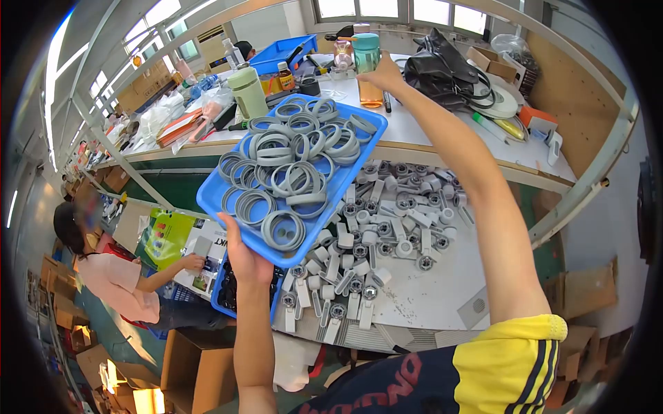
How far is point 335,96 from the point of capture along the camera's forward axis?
56.1 cm

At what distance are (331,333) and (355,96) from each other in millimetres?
826

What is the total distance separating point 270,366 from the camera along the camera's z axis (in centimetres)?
31.4

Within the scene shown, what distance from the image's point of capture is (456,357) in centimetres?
17.8

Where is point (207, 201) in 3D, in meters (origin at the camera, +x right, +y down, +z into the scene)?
(-0.231, -0.018, 0.349)

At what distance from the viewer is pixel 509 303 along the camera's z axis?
15.2 centimetres

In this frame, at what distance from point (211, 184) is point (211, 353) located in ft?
3.584

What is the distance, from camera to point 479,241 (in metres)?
0.234

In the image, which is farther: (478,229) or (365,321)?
(365,321)

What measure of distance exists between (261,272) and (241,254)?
4.6cm

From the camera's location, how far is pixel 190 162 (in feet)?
4.660

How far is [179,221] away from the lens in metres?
1.099

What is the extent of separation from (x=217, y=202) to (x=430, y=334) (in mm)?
852

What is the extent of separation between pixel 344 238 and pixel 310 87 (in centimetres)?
56.6

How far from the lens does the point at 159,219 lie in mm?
1146

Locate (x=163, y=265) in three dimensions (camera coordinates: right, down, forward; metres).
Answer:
(-1.072, 0.348, 1.013)

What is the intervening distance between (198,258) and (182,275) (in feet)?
0.668

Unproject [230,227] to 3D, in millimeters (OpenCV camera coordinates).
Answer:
(-150, 26, 292)

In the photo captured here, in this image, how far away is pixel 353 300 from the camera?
74.8 centimetres
